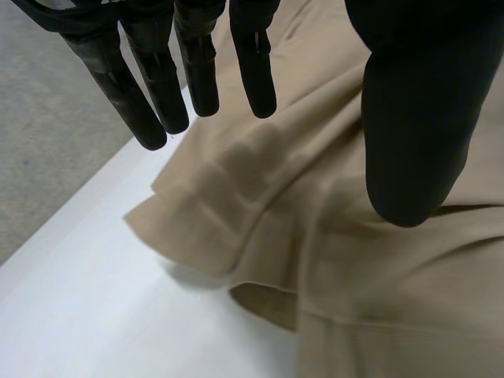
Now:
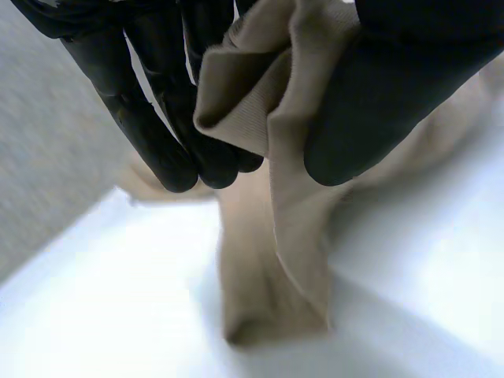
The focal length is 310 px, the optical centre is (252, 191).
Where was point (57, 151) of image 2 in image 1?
[6, 162]
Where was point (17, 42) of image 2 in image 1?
out of view
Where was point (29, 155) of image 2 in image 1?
out of view
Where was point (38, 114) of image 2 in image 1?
out of view
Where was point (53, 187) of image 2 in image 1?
[6, 198]
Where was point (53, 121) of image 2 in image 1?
out of view
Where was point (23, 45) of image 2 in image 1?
out of view
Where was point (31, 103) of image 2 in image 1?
out of view
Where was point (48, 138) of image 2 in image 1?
out of view
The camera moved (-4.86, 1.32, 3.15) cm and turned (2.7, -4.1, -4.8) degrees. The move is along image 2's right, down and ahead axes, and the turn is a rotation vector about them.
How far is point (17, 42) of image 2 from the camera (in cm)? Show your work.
In image 1: out of view, so can't triangulate
Depth by eye ~ 52.5 cm
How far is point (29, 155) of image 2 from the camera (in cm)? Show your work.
In image 1: out of view, so can't triangulate
Depth by eye ~ 58.3 cm
